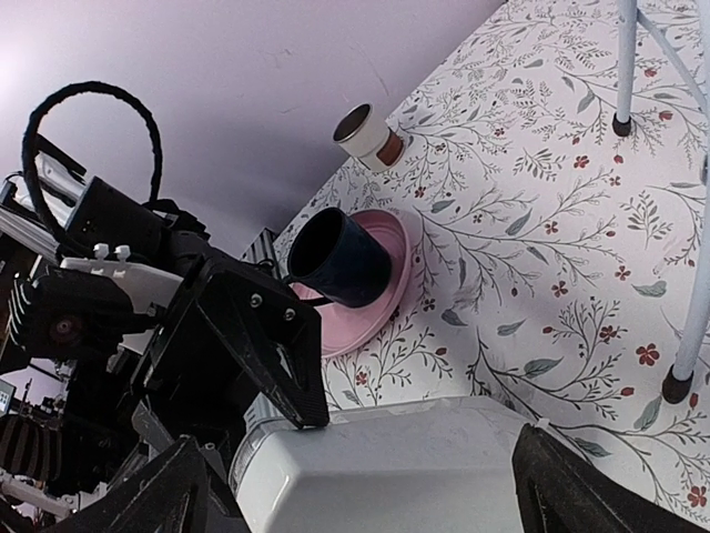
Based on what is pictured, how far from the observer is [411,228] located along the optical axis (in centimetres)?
44.7

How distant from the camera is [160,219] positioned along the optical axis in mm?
231

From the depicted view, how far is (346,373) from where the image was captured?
0.400 meters

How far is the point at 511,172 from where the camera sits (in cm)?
37.6

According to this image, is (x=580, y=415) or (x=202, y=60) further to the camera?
(x=202, y=60)

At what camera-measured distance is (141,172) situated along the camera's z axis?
0.617 m

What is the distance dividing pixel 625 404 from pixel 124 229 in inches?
13.54

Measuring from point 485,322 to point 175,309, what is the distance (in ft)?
0.815

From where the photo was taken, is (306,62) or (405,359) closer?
(405,359)

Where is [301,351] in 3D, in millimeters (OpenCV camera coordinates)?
(-26, 40, 172)

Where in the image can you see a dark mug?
[338, 261]

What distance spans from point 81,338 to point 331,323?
33.6 centimetres

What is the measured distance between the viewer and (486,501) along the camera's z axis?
5.43 inches

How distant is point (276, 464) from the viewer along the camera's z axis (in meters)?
0.111

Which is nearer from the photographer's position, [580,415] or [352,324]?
[580,415]

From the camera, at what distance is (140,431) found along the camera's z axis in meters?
0.161

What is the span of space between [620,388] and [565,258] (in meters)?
0.121

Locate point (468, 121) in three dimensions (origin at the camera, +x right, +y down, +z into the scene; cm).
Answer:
(15.1, -19.2, 47.2)
